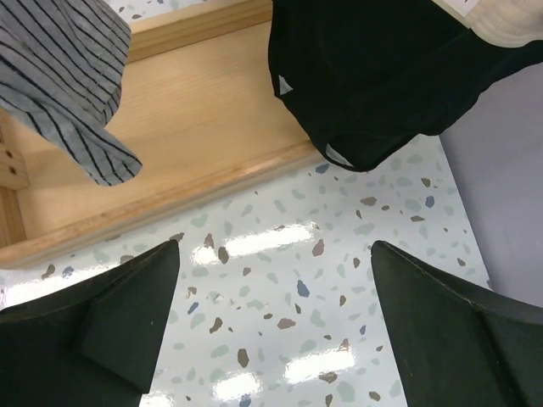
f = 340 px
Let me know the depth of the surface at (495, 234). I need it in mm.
403 mm
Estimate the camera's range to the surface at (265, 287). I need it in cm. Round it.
40 cm
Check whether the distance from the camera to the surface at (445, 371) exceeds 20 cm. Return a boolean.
False
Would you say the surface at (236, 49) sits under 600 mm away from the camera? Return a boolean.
True
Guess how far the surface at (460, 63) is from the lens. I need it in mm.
181 mm
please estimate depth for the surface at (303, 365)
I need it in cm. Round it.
38 cm
